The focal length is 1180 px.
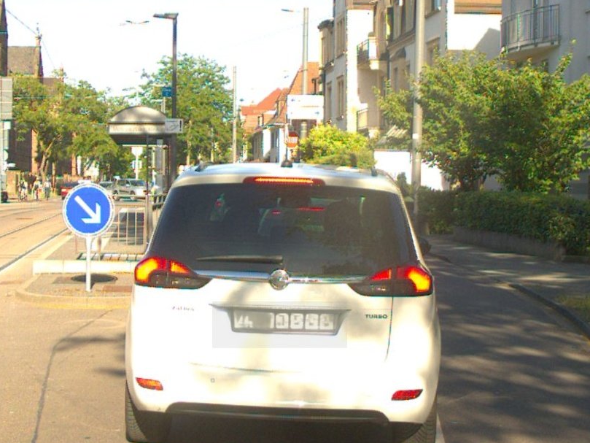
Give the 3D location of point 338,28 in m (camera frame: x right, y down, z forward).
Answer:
(2.61, -11.04, 70.50)

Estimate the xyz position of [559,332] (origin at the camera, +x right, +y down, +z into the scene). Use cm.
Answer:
(291, 116, 1324)

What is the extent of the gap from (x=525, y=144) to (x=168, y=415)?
2305 cm

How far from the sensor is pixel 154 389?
20.7ft

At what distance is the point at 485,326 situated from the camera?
13555 millimetres

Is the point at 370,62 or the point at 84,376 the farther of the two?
the point at 370,62

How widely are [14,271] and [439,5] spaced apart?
3485cm

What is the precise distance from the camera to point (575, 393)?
9397 mm

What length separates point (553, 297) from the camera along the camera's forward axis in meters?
16.4

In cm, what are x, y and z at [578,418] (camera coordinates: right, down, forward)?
(194, 128, 824)

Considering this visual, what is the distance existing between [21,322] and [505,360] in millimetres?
5200

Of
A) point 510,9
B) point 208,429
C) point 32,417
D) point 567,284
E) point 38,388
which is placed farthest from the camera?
point 510,9

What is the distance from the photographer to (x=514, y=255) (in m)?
25.0

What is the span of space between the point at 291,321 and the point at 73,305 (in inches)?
331

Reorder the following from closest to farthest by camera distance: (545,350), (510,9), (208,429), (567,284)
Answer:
(208,429) → (545,350) → (567,284) → (510,9)

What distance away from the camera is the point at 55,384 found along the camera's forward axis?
901 centimetres

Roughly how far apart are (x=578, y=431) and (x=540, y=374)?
2.46 m

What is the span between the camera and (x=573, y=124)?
29109 millimetres

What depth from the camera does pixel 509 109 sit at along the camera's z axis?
29.5 metres

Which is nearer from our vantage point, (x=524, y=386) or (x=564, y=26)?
(x=524, y=386)

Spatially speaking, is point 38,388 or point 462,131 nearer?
point 38,388

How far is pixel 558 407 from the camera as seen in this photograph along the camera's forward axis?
8.72 meters

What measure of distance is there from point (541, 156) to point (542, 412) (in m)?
20.7
